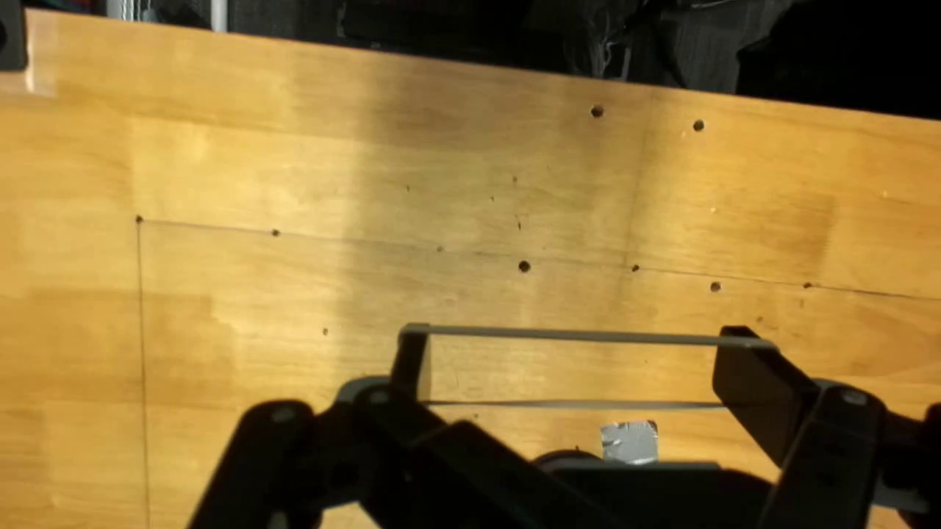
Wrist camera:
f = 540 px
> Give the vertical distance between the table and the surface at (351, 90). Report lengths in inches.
Approximately 0.0 inches.
